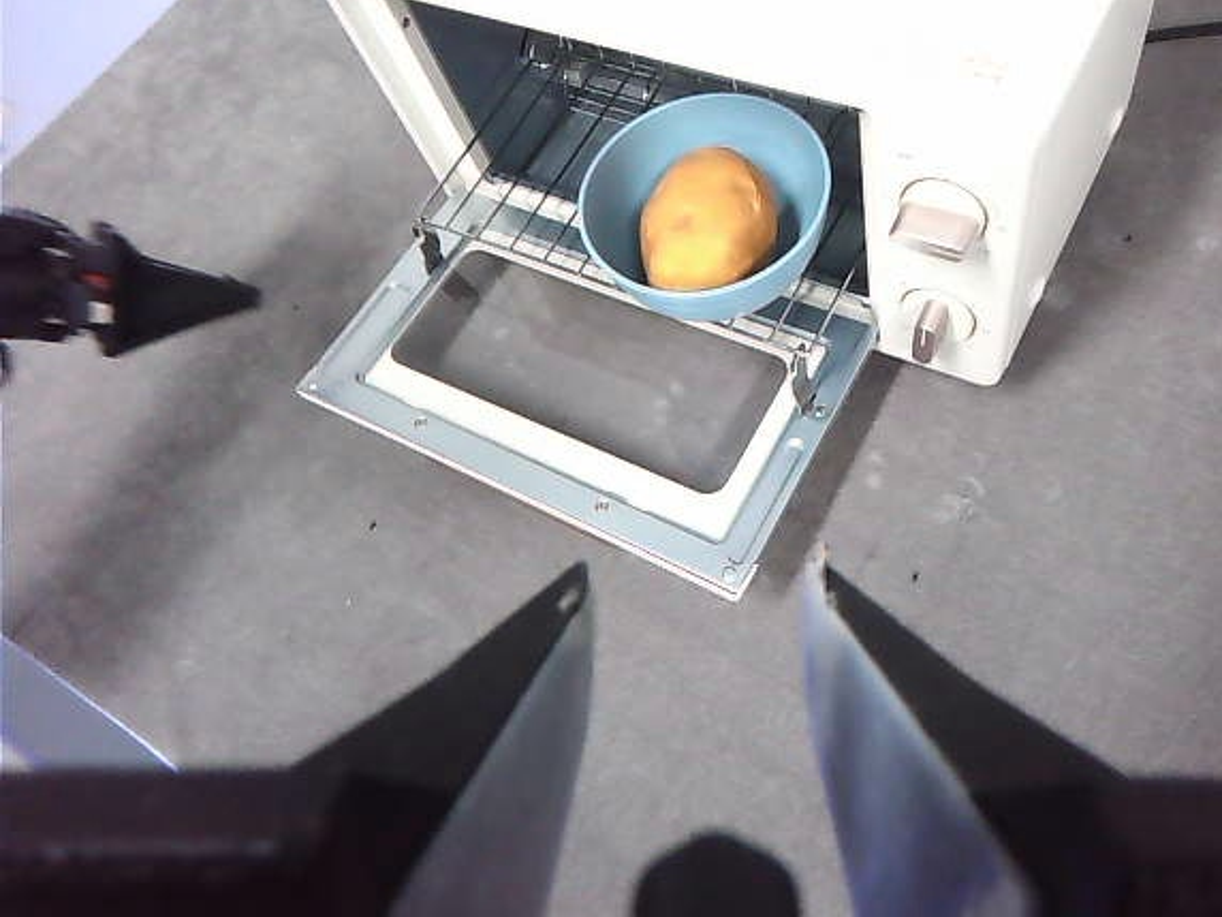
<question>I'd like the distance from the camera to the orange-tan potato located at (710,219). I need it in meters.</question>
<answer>Relative to the camera, the orange-tan potato located at (710,219) sits at a depth of 0.454 meters.</answer>
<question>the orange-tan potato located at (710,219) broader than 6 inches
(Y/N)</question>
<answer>N</answer>
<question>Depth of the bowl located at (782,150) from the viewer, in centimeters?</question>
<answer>The distance between the lens and the bowl located at (782,150) is 46.5 centimeters.</answer>
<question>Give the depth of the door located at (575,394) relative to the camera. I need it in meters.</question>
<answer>The depth of the door located at (575,394) is 0.573 meters.</answer>
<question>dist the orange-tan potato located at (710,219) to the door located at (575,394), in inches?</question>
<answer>A straight line from the orange-tan potato located at (710,219) to the door located at (575,394) would be 6.5 inches long.</answer>
